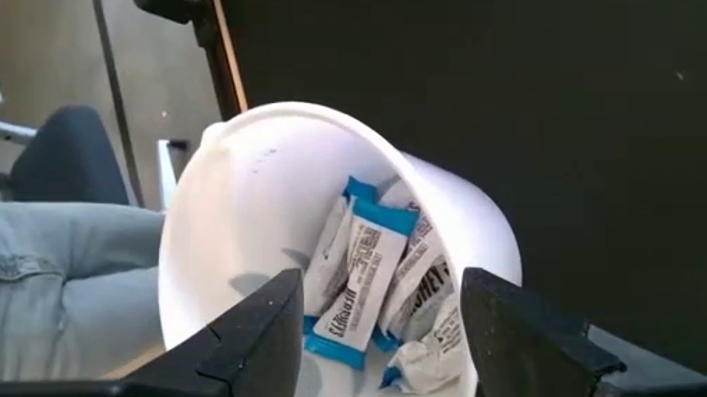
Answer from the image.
> Which one's nearer, the point at (186,211) or the point at (419,300)?
point at (186,211)
> Which one's nearer, the point at (102,0) or the point at (63,158)?
point at (63,158)
> Which one's nearer, the point at (502,119) or the point at (653,367)?
point at (653,367)
> Guess how far the point at (649,29) is from the lens. Report lengths in millimeters. A rough figure will do. Digits only.
194
